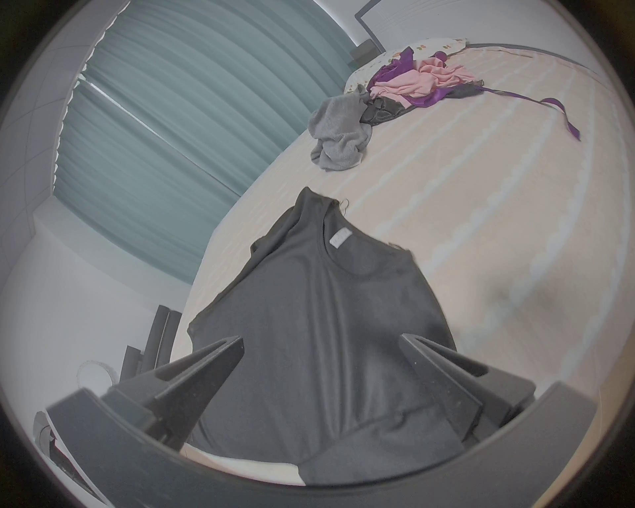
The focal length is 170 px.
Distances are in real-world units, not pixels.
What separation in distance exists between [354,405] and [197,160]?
1827mm

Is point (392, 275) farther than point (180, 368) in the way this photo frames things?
Yes

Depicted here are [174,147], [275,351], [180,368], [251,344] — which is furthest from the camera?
[174,147]

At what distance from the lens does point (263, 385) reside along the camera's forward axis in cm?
19.6

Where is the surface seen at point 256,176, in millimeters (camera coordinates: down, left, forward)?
(-710, 560, 1444)

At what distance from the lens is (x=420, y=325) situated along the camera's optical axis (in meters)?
0.127

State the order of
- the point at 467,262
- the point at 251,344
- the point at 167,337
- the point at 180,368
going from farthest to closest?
1. the point at 167,337
2. the point at 251,344
3. the point at 467,262
4. the point at 180,368

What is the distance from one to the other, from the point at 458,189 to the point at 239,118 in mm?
1597

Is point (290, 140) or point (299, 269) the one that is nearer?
point (299, 269)

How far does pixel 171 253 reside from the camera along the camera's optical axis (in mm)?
1775

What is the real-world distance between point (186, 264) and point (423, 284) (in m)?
2.596

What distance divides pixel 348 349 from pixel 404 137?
1.202 feet

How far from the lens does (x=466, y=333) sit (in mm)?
101

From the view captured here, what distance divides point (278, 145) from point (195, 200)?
0.977m

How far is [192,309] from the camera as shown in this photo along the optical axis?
661 millimetres

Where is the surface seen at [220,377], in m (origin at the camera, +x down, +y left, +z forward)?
(0.060, 0.047, 0.065)

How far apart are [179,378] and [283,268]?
0.258 m

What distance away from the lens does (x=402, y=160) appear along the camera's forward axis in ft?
0.805

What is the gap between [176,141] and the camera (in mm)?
1043

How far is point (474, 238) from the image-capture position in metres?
0.128

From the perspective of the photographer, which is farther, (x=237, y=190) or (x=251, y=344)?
(x=237, y=190)

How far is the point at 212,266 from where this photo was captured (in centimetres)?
73.3

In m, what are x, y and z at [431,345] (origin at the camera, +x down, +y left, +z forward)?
(0.046, -0.058, 0.070)
